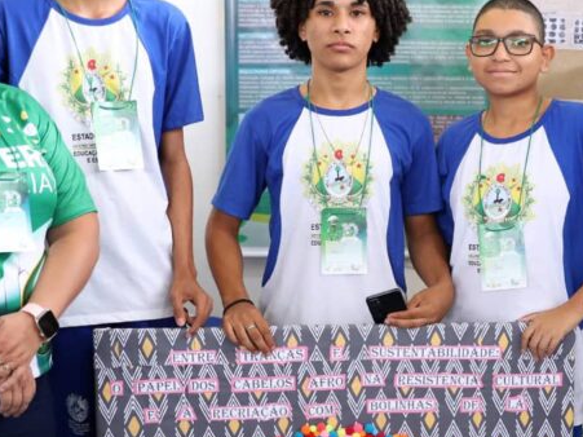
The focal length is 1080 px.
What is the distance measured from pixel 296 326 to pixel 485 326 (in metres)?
0.40

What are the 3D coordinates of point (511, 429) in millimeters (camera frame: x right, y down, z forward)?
(478, 459, 2307)

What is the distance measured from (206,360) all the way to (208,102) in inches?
55.3

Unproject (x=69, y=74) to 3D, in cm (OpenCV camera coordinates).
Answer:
(-49, -32, 245)

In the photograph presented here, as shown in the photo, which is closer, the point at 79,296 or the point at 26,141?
the point at 26,141

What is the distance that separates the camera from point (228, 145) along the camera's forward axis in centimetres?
354

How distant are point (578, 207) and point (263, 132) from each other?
73cm

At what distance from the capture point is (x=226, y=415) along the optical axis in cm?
229

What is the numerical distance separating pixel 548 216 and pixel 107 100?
1010mm

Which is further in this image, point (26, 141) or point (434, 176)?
point (434, 176)

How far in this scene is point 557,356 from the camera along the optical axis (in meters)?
2.30

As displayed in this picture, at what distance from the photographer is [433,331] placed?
7.45 feet

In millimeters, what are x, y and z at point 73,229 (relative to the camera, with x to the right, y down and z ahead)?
(-423, 23, 2145)

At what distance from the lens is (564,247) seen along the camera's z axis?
7.79 feet

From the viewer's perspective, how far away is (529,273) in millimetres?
2360

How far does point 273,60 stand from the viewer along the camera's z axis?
137 inches

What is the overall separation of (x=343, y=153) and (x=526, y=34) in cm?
48

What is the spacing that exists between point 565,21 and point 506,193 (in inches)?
49.7

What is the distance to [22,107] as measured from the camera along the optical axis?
2.11 meters

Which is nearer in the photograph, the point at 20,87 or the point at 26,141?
the point at 26,141

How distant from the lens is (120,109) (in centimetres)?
245
